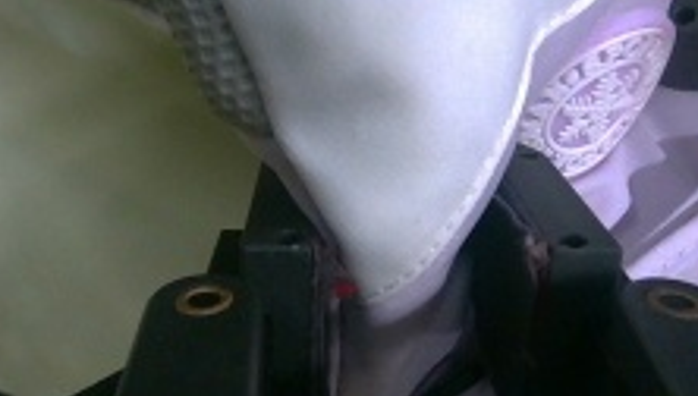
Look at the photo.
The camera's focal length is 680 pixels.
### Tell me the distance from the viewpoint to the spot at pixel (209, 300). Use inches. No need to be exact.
3

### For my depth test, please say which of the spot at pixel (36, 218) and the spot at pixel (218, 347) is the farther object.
spot at pixel (36, 218)

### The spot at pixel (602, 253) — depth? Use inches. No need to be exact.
3

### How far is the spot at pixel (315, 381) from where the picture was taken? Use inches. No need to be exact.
3

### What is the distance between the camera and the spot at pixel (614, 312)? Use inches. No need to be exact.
3

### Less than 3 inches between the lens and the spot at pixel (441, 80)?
Yes

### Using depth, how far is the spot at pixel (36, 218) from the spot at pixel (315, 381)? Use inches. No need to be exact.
4

